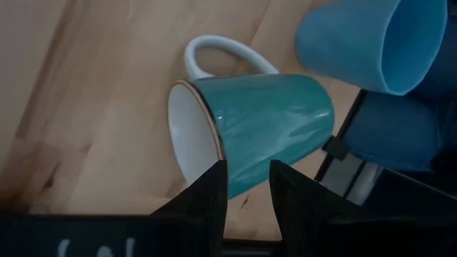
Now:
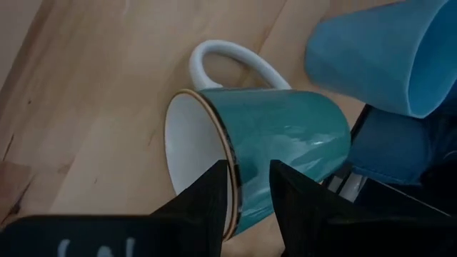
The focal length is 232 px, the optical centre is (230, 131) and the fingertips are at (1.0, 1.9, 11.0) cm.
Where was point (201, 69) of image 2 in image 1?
[193, 62]
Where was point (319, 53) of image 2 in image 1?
[307, 41]
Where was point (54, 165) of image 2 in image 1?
[78, 146]
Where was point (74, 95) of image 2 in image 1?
[90, 87]
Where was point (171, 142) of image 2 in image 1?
[174, 125]
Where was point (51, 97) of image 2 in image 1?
[71, 90]
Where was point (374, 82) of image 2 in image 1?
[353, 64]
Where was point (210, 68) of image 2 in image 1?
[202, 60]
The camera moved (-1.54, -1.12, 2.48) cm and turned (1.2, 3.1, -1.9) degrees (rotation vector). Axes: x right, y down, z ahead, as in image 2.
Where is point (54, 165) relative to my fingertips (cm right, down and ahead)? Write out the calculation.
Match in image 1: (78, 146)
Lens distortion: small
Without the rotation = (78, 146) rotated by (-1.2, -3.1, 1.9) degrees = (59, 146)
Parallax in y = 146 − 165 = -19 px
Pixels from centre = 146 − 131 = 15 px
Depth = (focal length × move down − pixels from centre × move ahead) / parallax = (232 × (-1.12) − 15 × 2.48) / (-19) = (-259.84 − 37.2) / (-19) = -297.04 / (-19) = 15.6 cm
Right of the camera ≈ -12.0 cm
Down from the camera ≈ 2.4 cm
From the fingertips = (right, down, depth) − fingertips = (-12.0, 2.4, 15.6) − (1.0, 1.9, 11.0) = (-13.0, 0.5, 4.6) cm
Between the fingers? no
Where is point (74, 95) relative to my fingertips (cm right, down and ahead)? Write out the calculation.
Match in image 1: (90, 87)
Lens distortion: small
Without the rotation = (90, 87) rotated by (-1.2, -3.1, 1.9) degrees = (74, 86)
Parallax in y = 86 − 95 = -9 px, too small to triangulate
Estimated depth ≈ 14.5 cm
Right of the camera = (x − centre x) × depth / focal length = (74 − 230) × 14.5 / 232 = -9.8 cm
Down from the camera = (y − centre y) × depth / focal length = (95 − 131) × 14.5 / 232 = -2.2 cm
From the fingertips = (right, down, depth) − fingertips = (-9.8, -2.2, 14.5) − (1.0, 1.9, 11.0) = (-10.8, -4.1, 3.5) cm
Between the fingers? no
